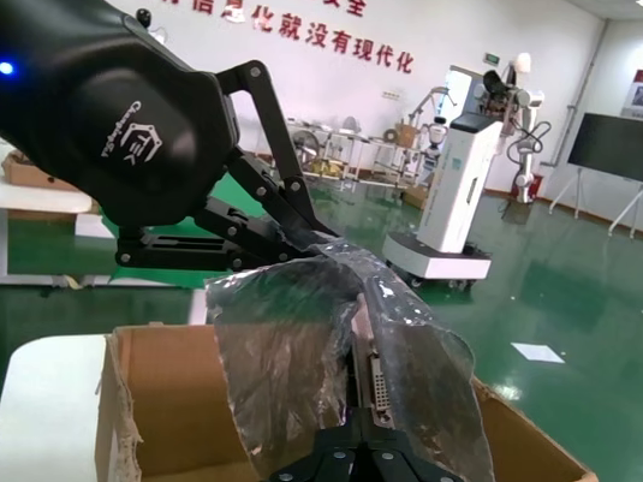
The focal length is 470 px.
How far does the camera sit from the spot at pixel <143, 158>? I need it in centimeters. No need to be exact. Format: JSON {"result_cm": 20}
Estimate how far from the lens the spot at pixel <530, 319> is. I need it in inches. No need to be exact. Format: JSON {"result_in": 127}
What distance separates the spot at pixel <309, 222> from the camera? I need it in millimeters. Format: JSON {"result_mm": 229}
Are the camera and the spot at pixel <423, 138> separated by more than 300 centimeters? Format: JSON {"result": true}
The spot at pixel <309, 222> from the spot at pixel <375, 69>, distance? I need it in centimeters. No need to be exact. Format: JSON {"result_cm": 673}
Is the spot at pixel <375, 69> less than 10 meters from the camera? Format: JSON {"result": true}
